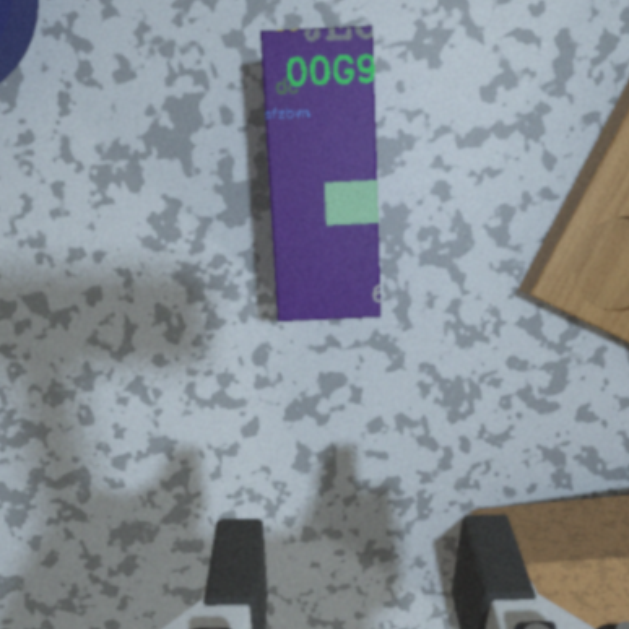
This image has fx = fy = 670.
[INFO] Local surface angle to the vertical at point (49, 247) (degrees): 90
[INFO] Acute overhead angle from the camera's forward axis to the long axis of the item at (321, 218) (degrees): 5
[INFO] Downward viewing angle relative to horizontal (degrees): 81
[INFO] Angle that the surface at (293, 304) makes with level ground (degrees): 0
